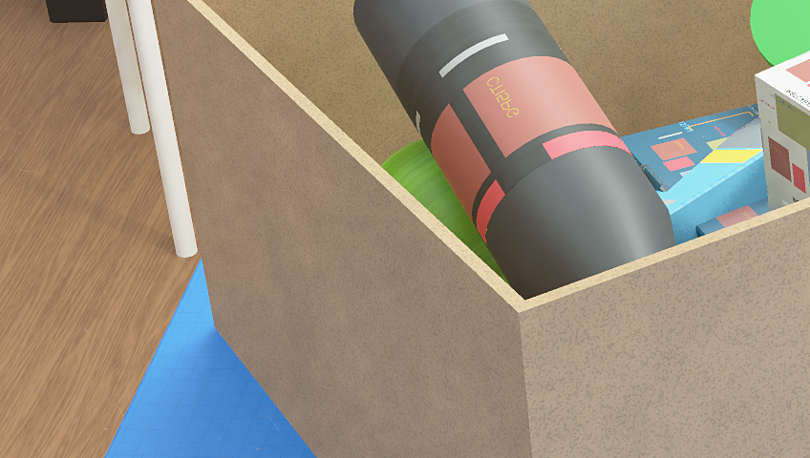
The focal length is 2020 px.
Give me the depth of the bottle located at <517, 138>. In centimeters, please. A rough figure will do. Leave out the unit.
69

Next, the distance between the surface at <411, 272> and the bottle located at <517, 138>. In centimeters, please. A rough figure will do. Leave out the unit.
10

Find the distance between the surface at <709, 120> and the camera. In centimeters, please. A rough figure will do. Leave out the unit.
83

